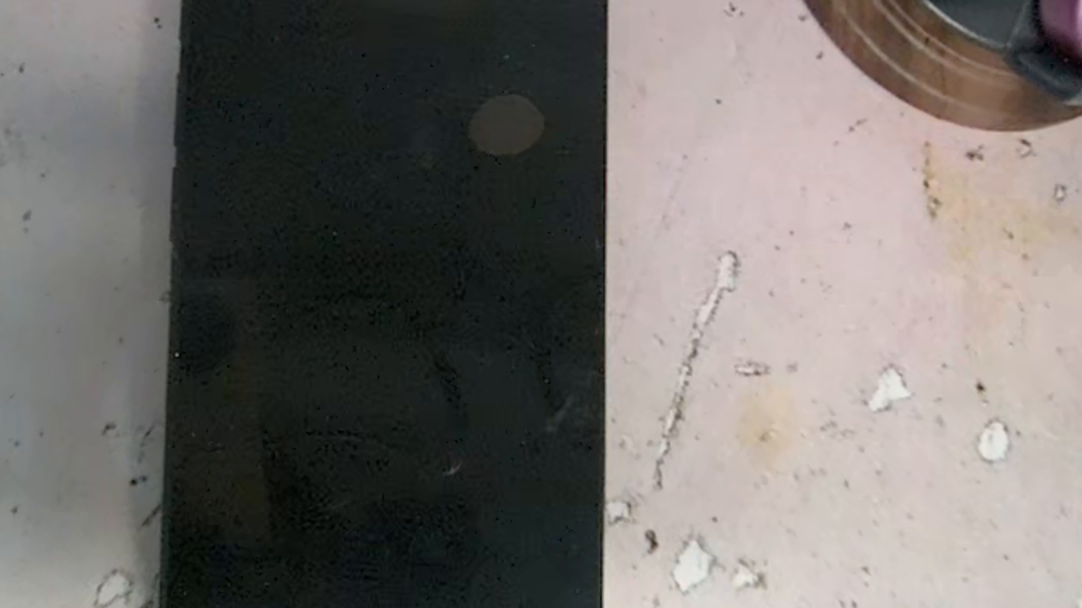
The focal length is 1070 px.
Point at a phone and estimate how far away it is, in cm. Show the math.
Position in the image: (383, 357)
Endpoints: (171, 298), (602, 313)
Apparent size = sqrt((602 - 171)^2 + (313 - 298)^2) = 431 px
Physical size: about 7.2 cm
Depth = focal length * physical size / apparent size = 1070 * 7.2 / 431 = 17.9 cm
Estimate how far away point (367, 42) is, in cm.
18.0
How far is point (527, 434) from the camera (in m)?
0.179
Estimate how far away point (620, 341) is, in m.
0.192
